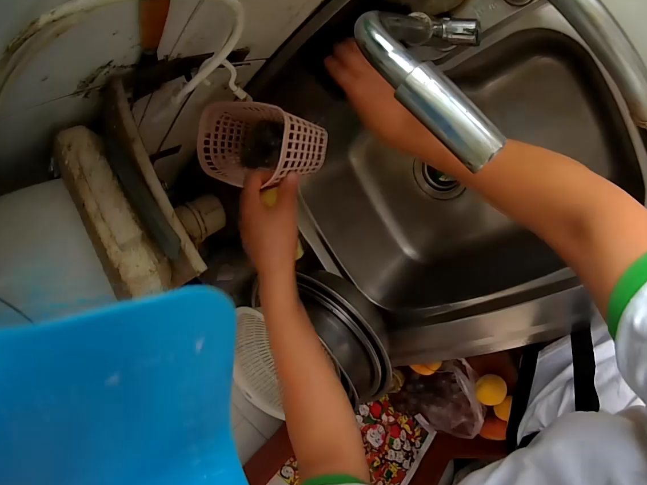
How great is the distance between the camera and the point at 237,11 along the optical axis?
23.7 centimetres

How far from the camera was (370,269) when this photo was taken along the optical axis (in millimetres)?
642

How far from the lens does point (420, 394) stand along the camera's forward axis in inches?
29.07

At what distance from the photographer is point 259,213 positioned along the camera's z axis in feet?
1.266

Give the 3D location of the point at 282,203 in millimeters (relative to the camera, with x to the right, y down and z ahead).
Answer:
(-47, -43, 395)

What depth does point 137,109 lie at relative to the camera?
1.227 ft

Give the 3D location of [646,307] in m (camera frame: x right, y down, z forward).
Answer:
(0.161, 0.041, 0.121)

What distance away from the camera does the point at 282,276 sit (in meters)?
0.366

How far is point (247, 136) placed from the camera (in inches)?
19.69

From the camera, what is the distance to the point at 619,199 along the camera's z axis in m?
0.170

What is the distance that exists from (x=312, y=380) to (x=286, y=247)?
0.143 meters

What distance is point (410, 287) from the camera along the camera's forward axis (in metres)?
0.597

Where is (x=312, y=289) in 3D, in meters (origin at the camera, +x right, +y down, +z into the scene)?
(-0.017, 0.069, 0.518)
